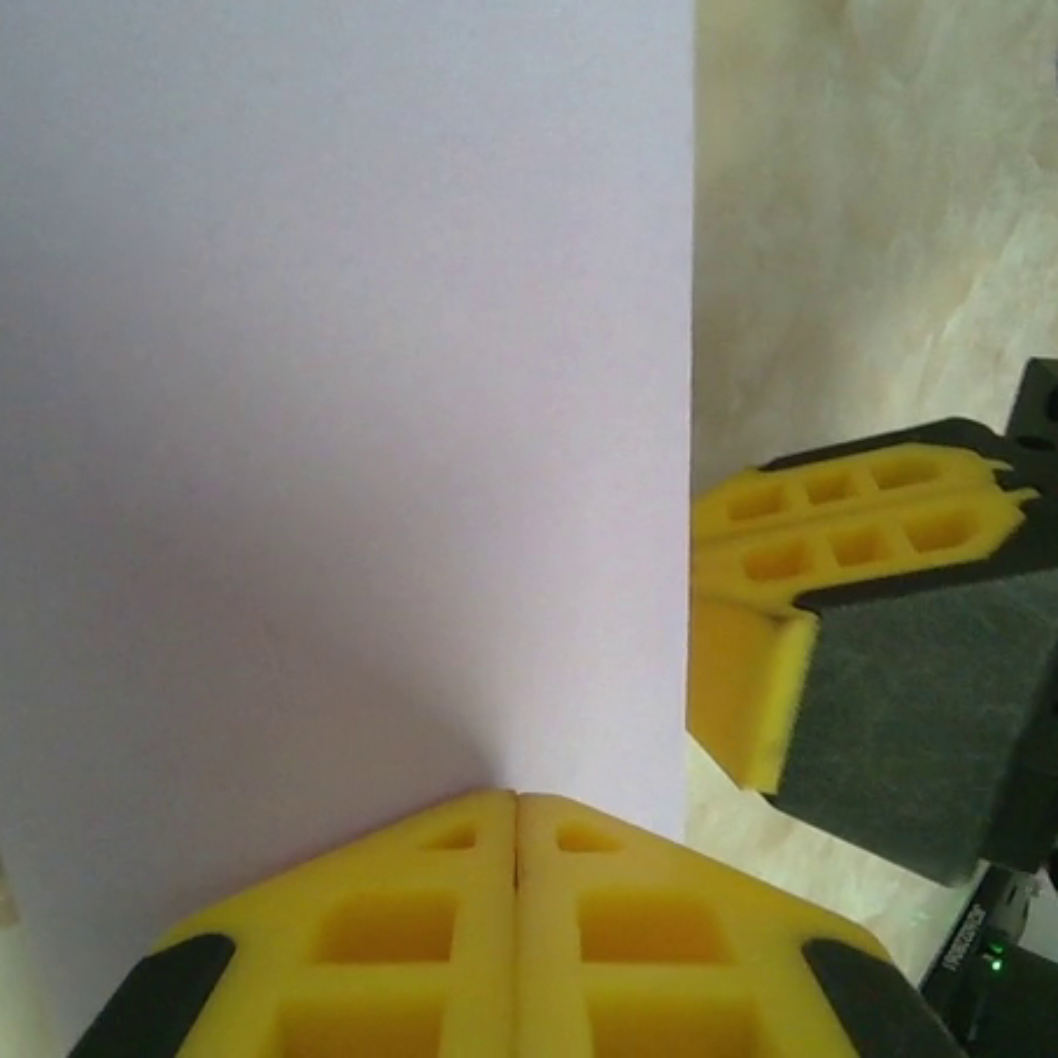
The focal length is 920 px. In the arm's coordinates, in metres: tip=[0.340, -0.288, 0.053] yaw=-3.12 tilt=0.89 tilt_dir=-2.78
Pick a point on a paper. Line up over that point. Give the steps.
Paper: pixel (257, 264)
Going straight down, the gripper lands at: (451, 810)
Offset right in the image ≈ -0.018 m
Offset up in the image ≈ 0.057 m
Image right, in the arm's axes = (cos(yaw), sin(yaw)) = (cos(-3.12), sin(-3.12)) = (-1.000, -0.022)
Image up, in the arm's axes = (-sin(yaw), cos(yaw)) = (0.022, -1.000)
Move = offset right · image right + offset up · image up = -0.018 · (-1.000, -0.022) + 0.057 · (0.022, -1.000) = (0.019, -0.057) m
Goal = tip + move = (0.340, -0.288) + (0.019, -0.057) = (0.359, -0.345) m
Distance to move = √(0.019² + (-0.057)²) = 0.060 m
Lined up already (within 0.02 m)? 0.060 ≥ 0.02, so no
